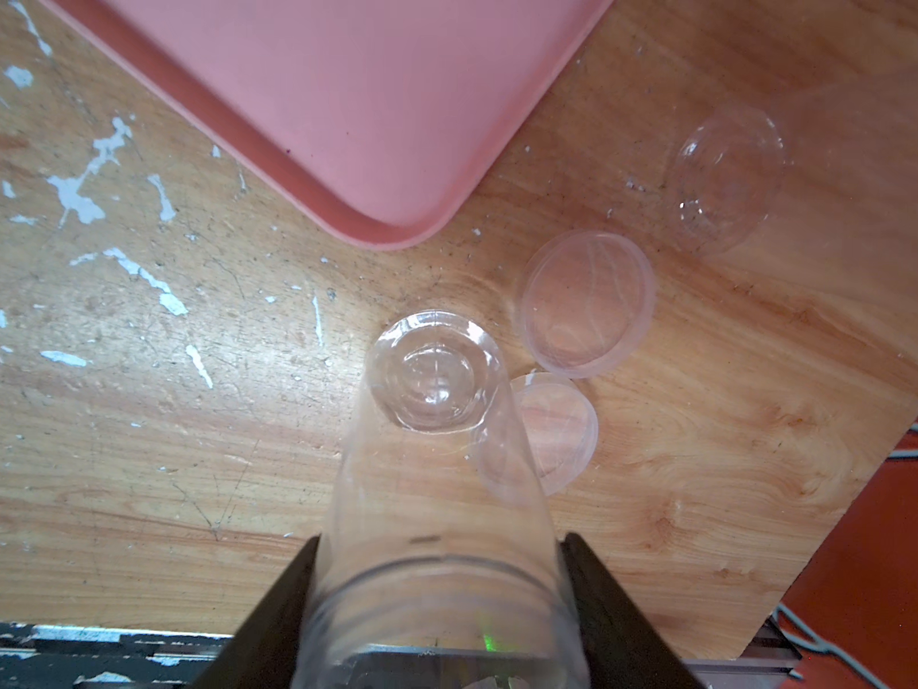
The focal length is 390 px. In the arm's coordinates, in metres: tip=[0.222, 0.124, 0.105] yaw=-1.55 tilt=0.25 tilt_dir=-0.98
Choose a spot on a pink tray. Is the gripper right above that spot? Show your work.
Pink tray: pixel (368, 101)
Spot straight below the gripper: (408, 383)
Gap right in the image ≈ -0.012 m
Gap up in the image ≈ 0.108 m
Image right, in the arm's axes = (cos(yaw), sin(yaw)) = (cos(-1.55), sin(-1.55)) = (0.021, -1.000)
Image up, in the arm's axes = (-sin(yaw), cos(yaw)) = (1.000, 0.021)
Move = gap right × image right + gap up × image up = -0.012 × (0.021, -1.000) + 0.108 × (1.000, 0.021) = (0.108, 0.014) m
Target = tip + move = (0.222, 0.124) + (0.108, 0.014) = (0.330, 0.138) m
Distance to move = √(0.108² + 0.014²) = 0.109 m
Lined up (within 0.02 m)? 0.109 ≥ 0.02, so no
